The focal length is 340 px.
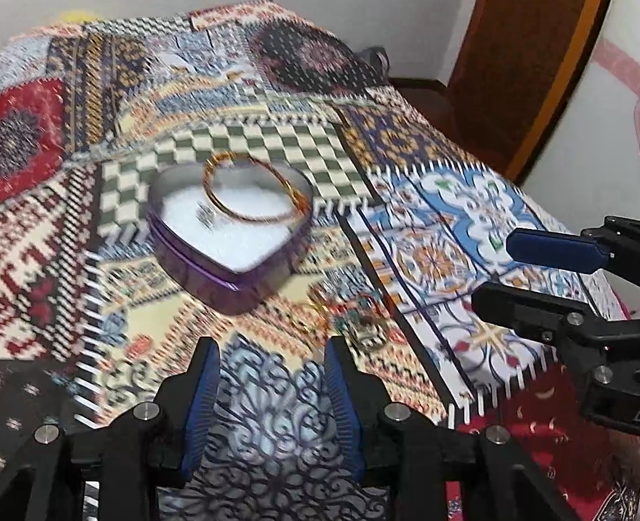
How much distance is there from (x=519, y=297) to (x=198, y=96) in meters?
0.411

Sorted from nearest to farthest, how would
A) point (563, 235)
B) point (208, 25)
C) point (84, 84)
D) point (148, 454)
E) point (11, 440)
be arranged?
point (148, 454) → point (11, 440) → point (563, 235) → point (84, 84) → point (208, 25)

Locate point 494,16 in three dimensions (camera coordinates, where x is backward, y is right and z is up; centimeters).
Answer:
(-138.3, 105.1, 135.3)

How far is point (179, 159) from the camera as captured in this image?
9.09 inches

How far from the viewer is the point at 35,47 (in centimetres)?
33.7

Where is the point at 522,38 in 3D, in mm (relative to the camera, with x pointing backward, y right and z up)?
(-1298, 1126, 1151)

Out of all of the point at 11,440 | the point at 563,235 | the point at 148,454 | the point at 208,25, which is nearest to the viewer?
the point at 148,454

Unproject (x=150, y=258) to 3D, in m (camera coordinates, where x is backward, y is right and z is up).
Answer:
(-0.193, -0.104, 0.001)

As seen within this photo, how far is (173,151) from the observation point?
233mm

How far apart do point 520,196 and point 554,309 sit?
0.269 m

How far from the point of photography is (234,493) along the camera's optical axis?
11.5 centimetres

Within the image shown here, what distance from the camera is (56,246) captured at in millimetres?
178

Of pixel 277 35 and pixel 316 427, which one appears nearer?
pixel 316 427

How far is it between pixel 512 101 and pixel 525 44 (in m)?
0.349

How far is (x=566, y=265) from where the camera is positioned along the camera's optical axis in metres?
0.145

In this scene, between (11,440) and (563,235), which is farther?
(563,235)

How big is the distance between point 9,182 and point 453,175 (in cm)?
56.2

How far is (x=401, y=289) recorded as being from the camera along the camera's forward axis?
0.210 m

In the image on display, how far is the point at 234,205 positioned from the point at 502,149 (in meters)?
1.874

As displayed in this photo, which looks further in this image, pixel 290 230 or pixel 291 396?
pixel 290 230

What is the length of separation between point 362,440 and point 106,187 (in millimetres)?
235

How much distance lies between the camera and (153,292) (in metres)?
0.177

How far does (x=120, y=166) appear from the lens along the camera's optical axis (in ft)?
0.713
